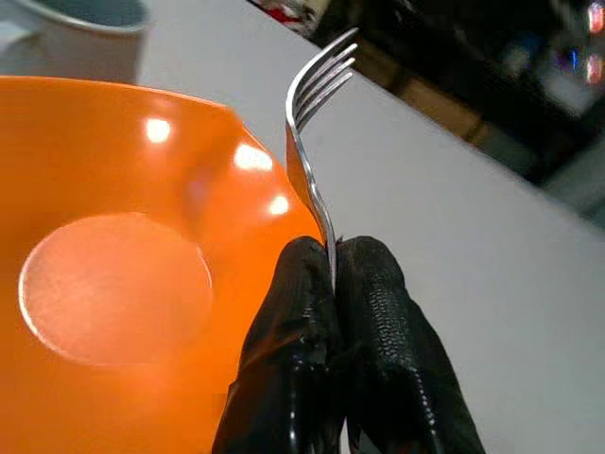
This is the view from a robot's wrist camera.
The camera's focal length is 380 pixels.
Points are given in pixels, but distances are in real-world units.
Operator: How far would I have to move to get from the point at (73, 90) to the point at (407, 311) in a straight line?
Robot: Somewhere around 19.0 centimeters.
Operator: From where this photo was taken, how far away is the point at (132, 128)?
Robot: The point at (132, 128) sits about 20.3 centimeters away.
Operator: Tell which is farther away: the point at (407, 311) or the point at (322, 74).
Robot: Looks like the point at (322, 74).
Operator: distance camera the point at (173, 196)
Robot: Somewhere near 21.7 centimeters.
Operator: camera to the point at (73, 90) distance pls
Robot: Around 18.4 centimeters.
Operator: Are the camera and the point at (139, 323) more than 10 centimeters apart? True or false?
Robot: True
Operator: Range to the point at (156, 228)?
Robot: About 21.0 centimeters from the camera.
